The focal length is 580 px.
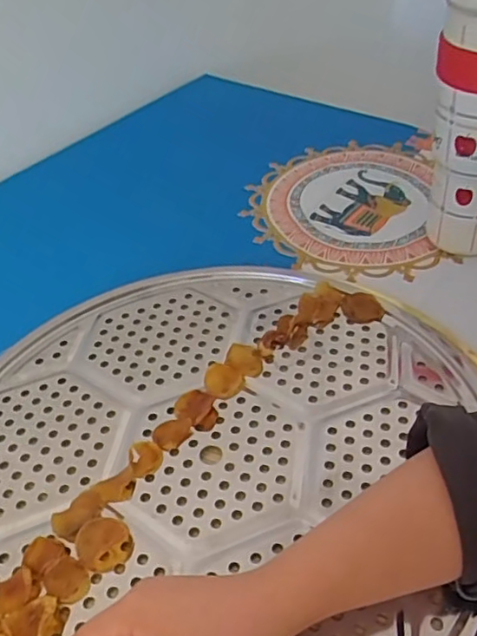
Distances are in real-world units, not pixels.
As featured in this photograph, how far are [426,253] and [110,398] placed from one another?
1.185 feet

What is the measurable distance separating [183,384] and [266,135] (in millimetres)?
405

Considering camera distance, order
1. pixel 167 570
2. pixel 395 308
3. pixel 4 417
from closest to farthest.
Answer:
pixel 167 570
pixel 4 417
pixel 395 308

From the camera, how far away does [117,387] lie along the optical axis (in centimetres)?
51.4

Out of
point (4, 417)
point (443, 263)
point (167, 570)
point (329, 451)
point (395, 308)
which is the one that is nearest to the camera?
point (167, 570)

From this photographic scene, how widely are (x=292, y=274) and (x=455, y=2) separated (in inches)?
10.45

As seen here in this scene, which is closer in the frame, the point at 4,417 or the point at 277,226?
the point at 4,417

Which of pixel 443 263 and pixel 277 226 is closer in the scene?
pixel 443 263

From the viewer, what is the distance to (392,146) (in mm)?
787

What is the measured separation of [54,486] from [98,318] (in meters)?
0.193

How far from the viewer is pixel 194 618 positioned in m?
0.296

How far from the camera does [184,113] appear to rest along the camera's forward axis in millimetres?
658

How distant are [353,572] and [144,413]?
23.4cm

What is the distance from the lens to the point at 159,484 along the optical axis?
436 mm

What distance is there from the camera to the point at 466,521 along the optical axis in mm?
321

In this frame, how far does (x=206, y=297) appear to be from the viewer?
591 mm

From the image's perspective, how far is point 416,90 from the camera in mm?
743

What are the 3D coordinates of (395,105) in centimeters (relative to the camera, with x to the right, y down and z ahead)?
(20.7, -27.8, 78.9)

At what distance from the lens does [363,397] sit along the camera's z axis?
482mm

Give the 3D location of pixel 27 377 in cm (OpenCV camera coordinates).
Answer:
(-19.0, 5.4, 53.5)

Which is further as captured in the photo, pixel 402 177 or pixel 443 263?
pixel 402 177

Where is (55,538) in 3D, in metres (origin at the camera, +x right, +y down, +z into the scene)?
(-0.131, 0.158, 0.410)

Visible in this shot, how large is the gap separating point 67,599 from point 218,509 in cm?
11.6
